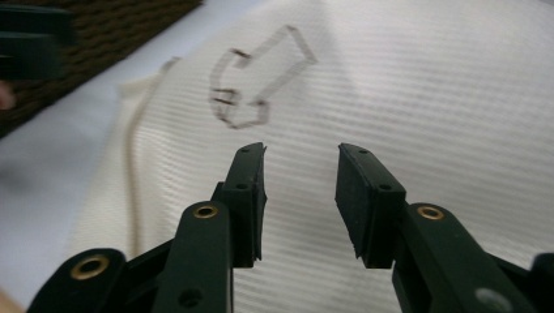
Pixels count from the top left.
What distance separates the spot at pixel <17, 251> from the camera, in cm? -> That's 18.8 cm.
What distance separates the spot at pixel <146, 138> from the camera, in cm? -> That's 23.0 cm.
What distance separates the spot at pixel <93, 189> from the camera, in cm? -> That's 21.7 cm.
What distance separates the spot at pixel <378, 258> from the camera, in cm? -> That's 7.9 cm.
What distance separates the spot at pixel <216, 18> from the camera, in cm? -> That's 41.5 cm.
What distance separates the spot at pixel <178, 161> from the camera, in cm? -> That's 20.1 cm.
